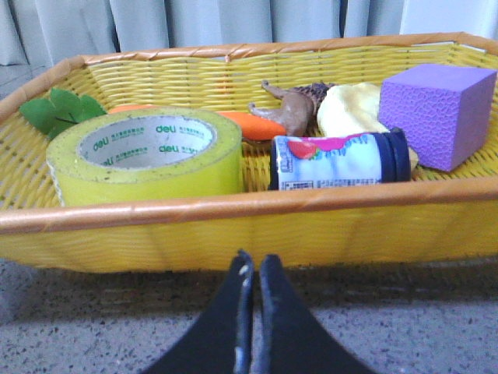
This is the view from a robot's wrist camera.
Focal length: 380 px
[request] Would the test x < width / 2 evaluate to true for the green leaf @ column 58, row 111?
[reply] yes
[request] Suppose the purple block @ column 437, row 113 was accidentally set down in the orange carrot toy @ column 249, row 125's spot. To return it, should it go right or left in this view?
[reply] right
[request] If a robot sorting these two by position mixed up its rule and ordered them left-to-right instead of right-to-left, which comes first, the purple block @ column 437, row 113 or the orange carrot toy @ column 249, row 125?
[reply] the orange carrot toy
[request] Suppose you stand behind the camera facing the same way. Which shoulder, right or left, is the green leaf @ column 58, row 111 closer to?
[reply] left
